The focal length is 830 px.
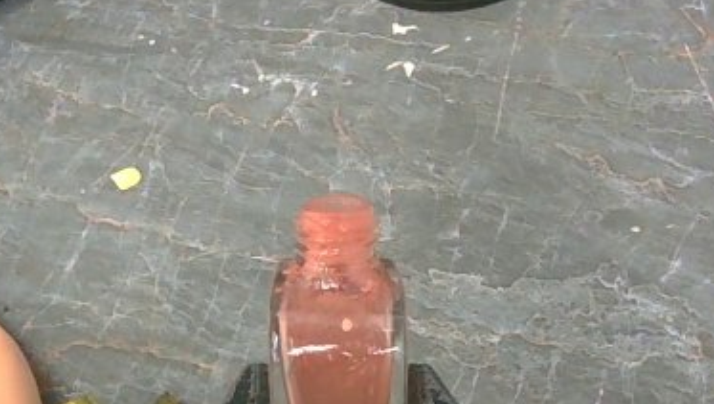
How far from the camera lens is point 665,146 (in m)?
0.327

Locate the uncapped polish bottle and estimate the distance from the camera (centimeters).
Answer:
(337, 362), 11.8 centimeters

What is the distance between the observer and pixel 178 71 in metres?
0.387

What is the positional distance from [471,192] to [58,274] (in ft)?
0.548

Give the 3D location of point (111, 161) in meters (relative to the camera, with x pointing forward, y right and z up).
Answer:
(0.360, -0.106, 0.017)

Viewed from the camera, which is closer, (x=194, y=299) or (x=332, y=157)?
(x=194, y=299)

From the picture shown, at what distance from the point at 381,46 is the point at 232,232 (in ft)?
0.372

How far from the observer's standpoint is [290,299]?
0.122 meters

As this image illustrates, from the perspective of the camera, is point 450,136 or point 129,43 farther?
point 129,43

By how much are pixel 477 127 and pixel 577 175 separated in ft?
0.151

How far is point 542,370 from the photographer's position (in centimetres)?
27.7

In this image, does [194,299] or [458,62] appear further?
[458,62]

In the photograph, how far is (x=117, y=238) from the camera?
334mm

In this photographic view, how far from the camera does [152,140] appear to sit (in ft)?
1.194

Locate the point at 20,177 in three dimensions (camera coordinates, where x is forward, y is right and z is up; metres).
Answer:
(0.361, -0.146, 0.010)

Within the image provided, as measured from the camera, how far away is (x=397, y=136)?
0.347 metres

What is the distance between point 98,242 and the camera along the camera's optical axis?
0.335 metres

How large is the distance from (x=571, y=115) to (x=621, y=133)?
0.069 feet
